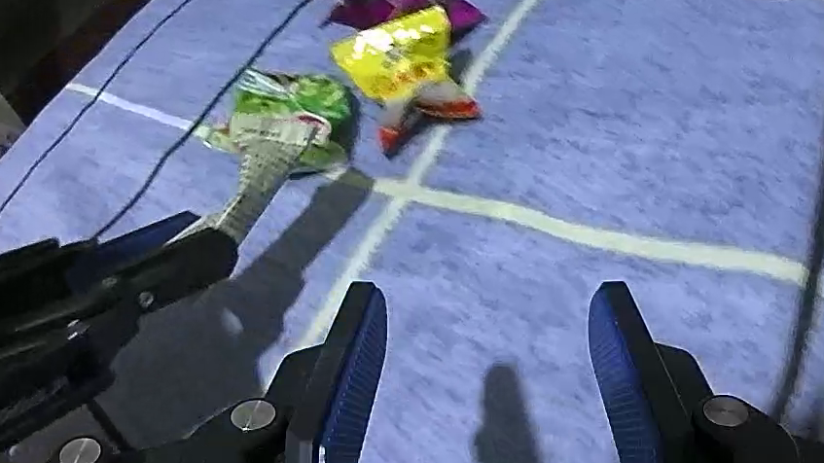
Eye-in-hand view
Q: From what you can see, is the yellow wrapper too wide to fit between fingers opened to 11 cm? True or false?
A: false
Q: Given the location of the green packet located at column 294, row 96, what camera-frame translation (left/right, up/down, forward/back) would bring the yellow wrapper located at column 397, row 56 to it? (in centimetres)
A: left 5.0 cm, down 1.6 cm, forward 1.0 cm
